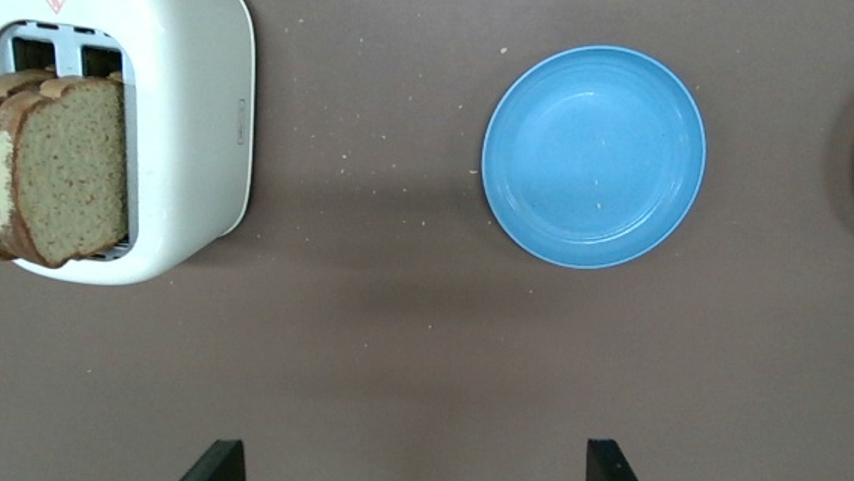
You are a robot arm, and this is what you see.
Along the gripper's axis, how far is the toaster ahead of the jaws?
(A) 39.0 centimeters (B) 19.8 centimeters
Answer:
B
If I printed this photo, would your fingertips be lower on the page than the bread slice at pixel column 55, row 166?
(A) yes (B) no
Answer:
A
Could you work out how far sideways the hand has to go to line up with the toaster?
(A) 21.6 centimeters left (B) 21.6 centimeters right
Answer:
A
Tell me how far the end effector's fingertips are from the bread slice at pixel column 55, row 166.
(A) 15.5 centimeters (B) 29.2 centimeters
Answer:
B
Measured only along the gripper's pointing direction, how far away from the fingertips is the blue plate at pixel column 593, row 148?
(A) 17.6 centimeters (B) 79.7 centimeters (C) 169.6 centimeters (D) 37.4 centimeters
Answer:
D
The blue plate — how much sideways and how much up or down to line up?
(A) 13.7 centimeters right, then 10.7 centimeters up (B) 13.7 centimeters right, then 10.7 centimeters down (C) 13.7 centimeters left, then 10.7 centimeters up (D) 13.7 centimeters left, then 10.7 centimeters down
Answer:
A
